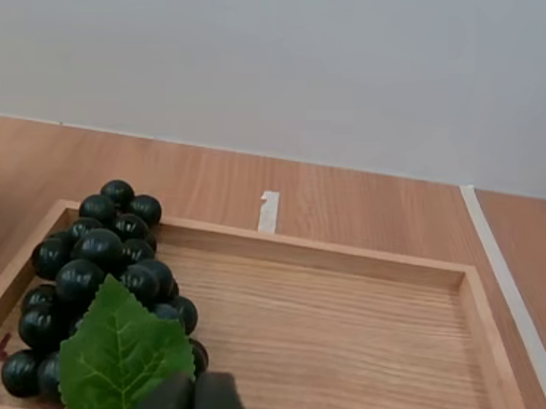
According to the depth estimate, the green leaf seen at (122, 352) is 0.216 m from the camera.
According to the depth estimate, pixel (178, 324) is 0.228 m from the camera.
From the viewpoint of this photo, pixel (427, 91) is 0.456 m away.
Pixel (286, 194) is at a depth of 0.442 m.
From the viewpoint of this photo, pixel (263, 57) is 0.451 m away.
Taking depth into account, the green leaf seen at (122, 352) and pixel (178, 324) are 0.025 m apart.
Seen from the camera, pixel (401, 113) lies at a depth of 0.467 m.
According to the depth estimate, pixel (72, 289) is 0.229 m from the camera.
